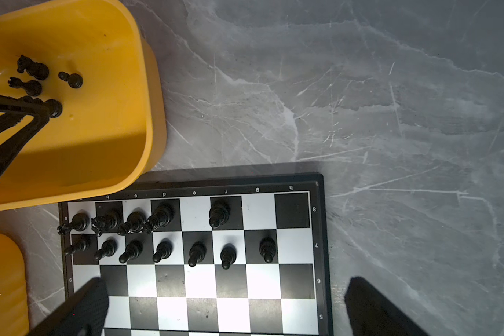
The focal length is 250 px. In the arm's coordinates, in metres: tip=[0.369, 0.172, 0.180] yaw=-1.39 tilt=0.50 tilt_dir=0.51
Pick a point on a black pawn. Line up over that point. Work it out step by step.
Black pawn: pixel (132, 251)
Spot straight below the gripper: (249, 204)
Error right in the image ~ -0.117 m
Error up in the image ~ -0.047 m
Image right, in the arm's axes = (cos(yaw), sin(yaw)) = (cos(-1.39), sin(-1.39)) = (0.180, -0.984)
Image up, in the arm's axes = (-sin(yaw), cos(yaw)) = (0.984, 0.180)
Move = error right * image right + error up * image up = -0.117 * (0.180, -0.984) + (-0.047) * (0.984, 0.180) = (-0.067, 0.107) m
Target = tip + move = (0.369, 0.172) + (-0.067, 0.107) = (0.302, 0.279) m
Distance to move = sqrt((-0.067)**2 + 0.107**2) = 0.126 m
Lined up already (within 0.02 m)? 0.126 >= 0.02, so no
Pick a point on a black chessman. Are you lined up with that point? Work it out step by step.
Black chessman: pixel (78, 223)
Spot straight below the gripper: (249, 204)
Error right in the image ~ -0.176 m
Error up in the image ~ -0.023 m
Image right, in the arm's axes = (cos(yaw), sin(yaw)) = (cos(-1.39), sin(-1.39)) = (0.180, -0.984)
Image up, in the arm's axes = (-sin(yaw), cos(yaw)) = (0.984, 0.180)
Move = error right * image right + error up * image up = -0.176 * (0.180, -0.984) + (-0.023) * (0.984, 0.180) = (-0.054, 0.169) m
Target = tip + move = (0.369, 0.172) + (-0.054, 0.169) = (0.315, 0.341) m
Distance to move = sqrt((-0.054)**2 + 0.169**2) = 0.177 m
Lined up (within 0.02 m)? 0.177 >= 0.02, so no
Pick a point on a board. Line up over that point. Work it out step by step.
Board: pixel (203, 320)
Spot straight below the gripper: (249, 204)
Error right in the image ~ -0.046 m
Error up in the image ~ -0.112 m
Image right, in the arm's axes = (cos(yaw), sin(yaw)) = (cos(-1.39), sin(-1.39)) = (0.180, -0.984)
Image up, in the arm's axes = (-sin(yaw), cos(yaw)) = (0.984, 0.180)
Move = error right * image right + error up * image up = -0.046 * (0.180, -0.984) + (-0.112) * (0.984, 0.180) = (-0.118, 0.025) m
Target = tip + move = (0.369, 0.172) + (-0.118, 0.025) = (0.251, 0.197) m
Distance to move = sqrt((-0.118)**2 + 0.025**2) = 0.121 m
Lined up already (within 0.02 m)? 0.121 >= 0.02, so no
